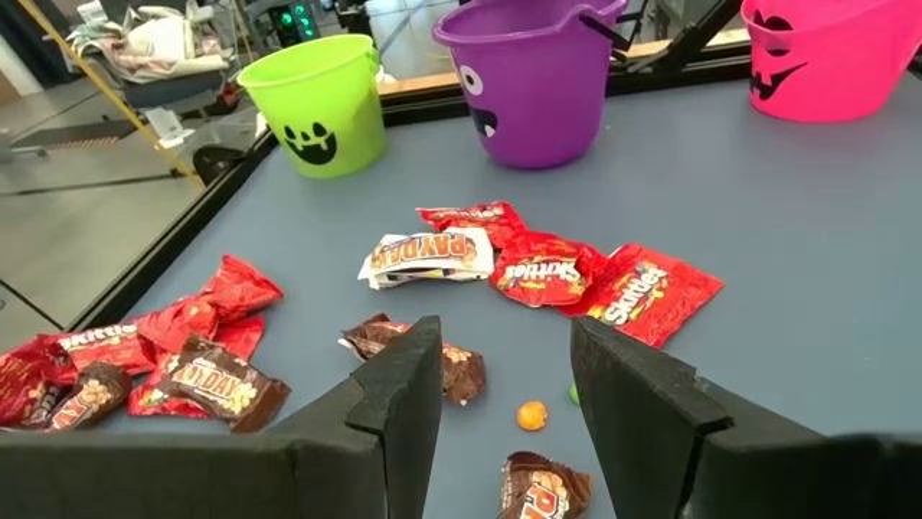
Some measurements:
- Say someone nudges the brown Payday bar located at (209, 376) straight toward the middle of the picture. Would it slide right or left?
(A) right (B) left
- A
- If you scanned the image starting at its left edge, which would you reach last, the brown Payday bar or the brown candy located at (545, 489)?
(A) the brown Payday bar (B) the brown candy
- B
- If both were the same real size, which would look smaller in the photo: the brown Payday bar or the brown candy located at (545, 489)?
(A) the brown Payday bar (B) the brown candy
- A
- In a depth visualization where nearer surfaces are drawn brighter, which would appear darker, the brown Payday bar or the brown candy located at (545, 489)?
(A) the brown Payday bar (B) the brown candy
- A
